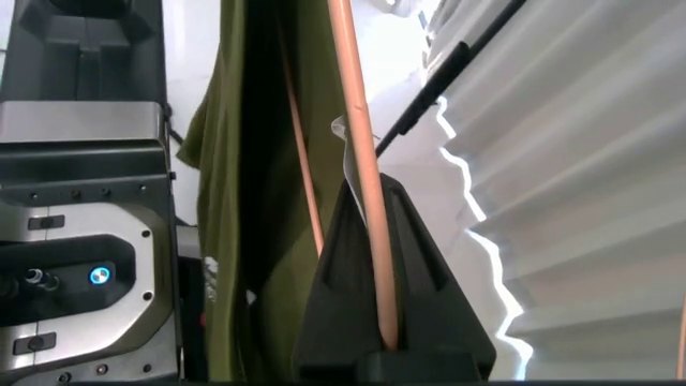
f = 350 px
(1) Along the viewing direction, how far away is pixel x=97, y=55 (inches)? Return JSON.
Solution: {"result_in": 15.5}
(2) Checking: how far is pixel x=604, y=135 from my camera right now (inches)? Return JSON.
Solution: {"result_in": 41.0}
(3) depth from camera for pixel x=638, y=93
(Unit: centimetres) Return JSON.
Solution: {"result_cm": 95.8}
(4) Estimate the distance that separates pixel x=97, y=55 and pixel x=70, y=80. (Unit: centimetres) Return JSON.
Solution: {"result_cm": 4.6}
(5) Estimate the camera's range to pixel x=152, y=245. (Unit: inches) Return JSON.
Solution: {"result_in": 13.0}
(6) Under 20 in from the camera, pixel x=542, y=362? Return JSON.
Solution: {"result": false}
